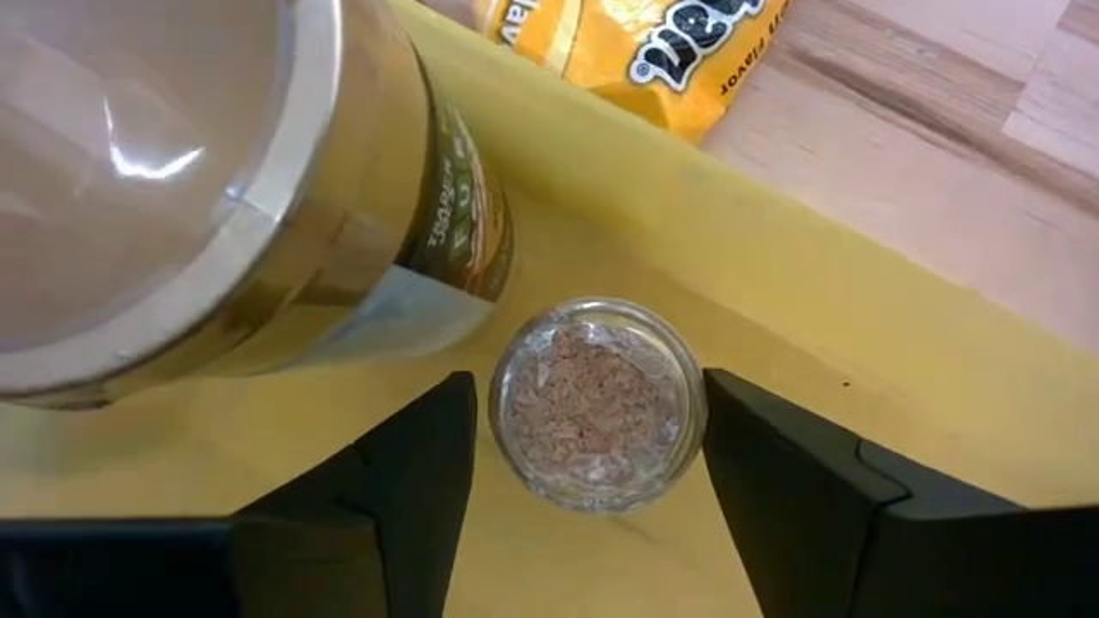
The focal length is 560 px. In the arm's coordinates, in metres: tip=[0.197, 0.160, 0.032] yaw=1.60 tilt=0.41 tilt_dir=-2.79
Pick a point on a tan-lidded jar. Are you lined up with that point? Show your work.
Tan-lidded jar: pixel (596, 397)
Spot straight below the gripper: (600, 402)
Offset right in the picture ≈ 0.000 m
Offset up in the picture ≈ 0.003 m
Picture right, in the arm's axes = (cos(yaw), sin(yaw)) = (cos(1.60), sin(1.60)) = (-0.029, 1.000)
Picture up, in the arm's axes = (-sin(yaw), cos(yaw)) = (-1.000, -0.029)
Move = offset right × picture right + offset up × picture up = 0.000 × (-0.029, 1.000) + 0.003 × (-1.000, -0.029) = (-0.003, 0.000) m
New position = tip + move = (0.197, 0.160) + (-0.003, 0.000) = (0.194, 0.160) m
Distance to move = √((-0.003)² + 0.000²) = 0.003 m
Lined up (within 0.02 m)? 0.003 < 0.02, so yes
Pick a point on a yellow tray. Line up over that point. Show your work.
Yellow tray: pixel (802, 309)
Spot straight below the gripper: (600, 402)
Offset right in the picture ≈ 0.052 m
Offset up in the picture ≈ 0.020 m
Picture right, in the arm's axes = (cos(yaw), sin(yaw)) = (cos(1.60), sin(1.60)) = (-0.029, 1.000)
Picture up, in the arm's axes = (-sin(yaw), cos(yaw)) = (-1.000, -0.029)
Move = offset right × picture right + offset up × picture up = 0.052 × (-0.029, 1.000) + 0.020 × (-1.000, -0.029) = (-0.022, 0.051) m
New position = tip + move = (0.197, 0.160) + (-0.022, 0.051) = (0.175, 0.211) m
Distance to move = √((-0.022)² + 0.051²) = 0.056 m
Lined up before moving (within 0.02 m)? 0.056 ≥ 0.02, so no
